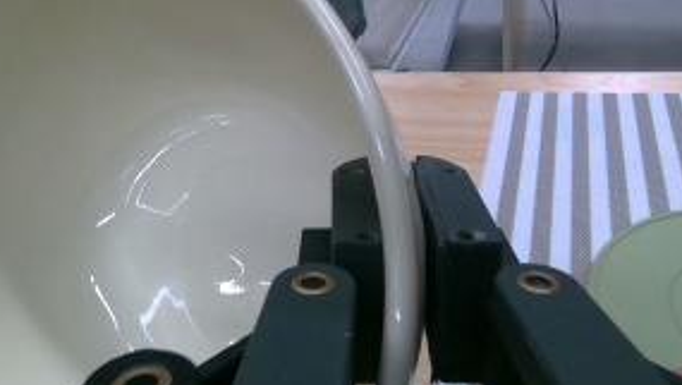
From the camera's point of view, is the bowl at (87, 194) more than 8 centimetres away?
Yep
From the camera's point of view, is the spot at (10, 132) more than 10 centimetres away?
Yep
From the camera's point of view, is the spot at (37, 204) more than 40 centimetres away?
Nope
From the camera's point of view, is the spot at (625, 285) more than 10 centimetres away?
Yep
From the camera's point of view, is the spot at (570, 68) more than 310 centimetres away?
Nope
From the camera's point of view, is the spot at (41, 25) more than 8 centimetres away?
Yep
